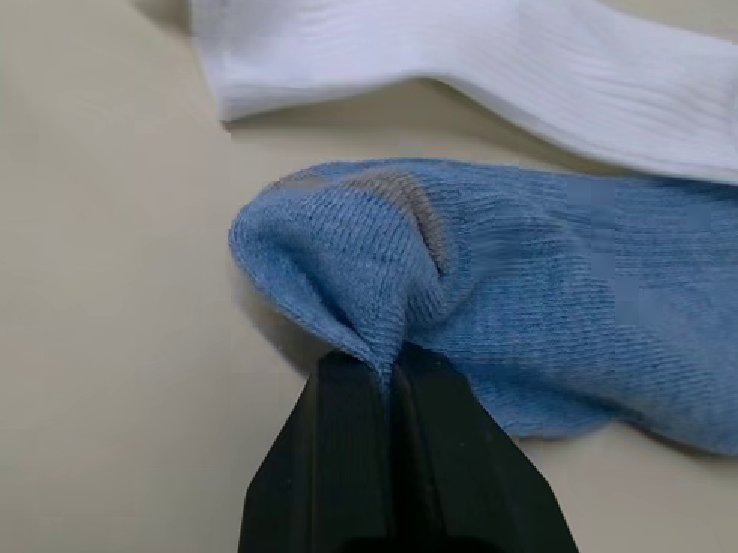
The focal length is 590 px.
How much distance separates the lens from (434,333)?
99 mm

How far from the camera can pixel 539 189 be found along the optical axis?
127 millimetres

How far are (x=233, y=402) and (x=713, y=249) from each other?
11.9cm

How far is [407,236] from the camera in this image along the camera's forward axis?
9.4cm

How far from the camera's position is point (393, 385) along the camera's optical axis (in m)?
0.08

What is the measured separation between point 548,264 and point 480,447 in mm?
51

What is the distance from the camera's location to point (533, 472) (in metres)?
0.07

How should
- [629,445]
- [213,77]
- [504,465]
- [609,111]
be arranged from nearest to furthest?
[504,465], [629,445], [213,77], [609,111]

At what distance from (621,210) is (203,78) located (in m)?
0.10

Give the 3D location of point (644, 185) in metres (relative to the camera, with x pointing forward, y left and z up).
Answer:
(0.154, -0.070, 0.023)

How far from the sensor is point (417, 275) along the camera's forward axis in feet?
0.31

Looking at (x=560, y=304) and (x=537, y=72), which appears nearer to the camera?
(x=560, y=304)

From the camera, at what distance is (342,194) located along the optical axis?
0.10 metres

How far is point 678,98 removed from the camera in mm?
175

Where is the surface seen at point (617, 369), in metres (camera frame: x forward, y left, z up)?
(0.107, -0.044, -0.017)

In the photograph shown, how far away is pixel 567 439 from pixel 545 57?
0.10 meters

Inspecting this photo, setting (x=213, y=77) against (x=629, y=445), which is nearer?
(x=629, y=445)

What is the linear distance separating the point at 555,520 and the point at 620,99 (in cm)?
13.7

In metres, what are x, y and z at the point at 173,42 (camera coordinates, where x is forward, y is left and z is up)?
(0.139, 0.047, 0.056)

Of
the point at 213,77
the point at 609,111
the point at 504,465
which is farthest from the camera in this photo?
the point at 609,111

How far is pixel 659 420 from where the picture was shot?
0.369 ft

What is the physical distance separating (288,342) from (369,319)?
0.02m

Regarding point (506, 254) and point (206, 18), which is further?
point (206, 18)
